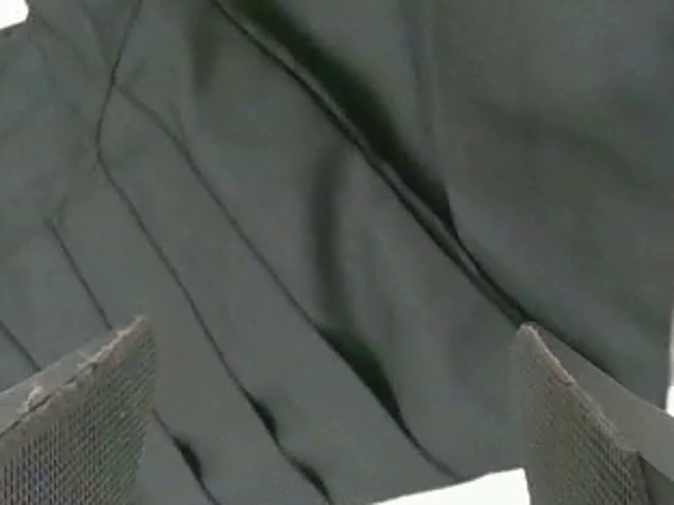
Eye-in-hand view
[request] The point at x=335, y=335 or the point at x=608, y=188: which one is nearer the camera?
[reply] the point at x=608, y=188
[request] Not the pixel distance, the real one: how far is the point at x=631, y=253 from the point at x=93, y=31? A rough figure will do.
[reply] 179 millimeters
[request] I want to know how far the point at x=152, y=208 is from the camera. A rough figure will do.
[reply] 296 millimeters
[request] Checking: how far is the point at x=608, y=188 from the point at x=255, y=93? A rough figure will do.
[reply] 109 millimeters
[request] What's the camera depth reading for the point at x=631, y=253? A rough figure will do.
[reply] 233 millimeters
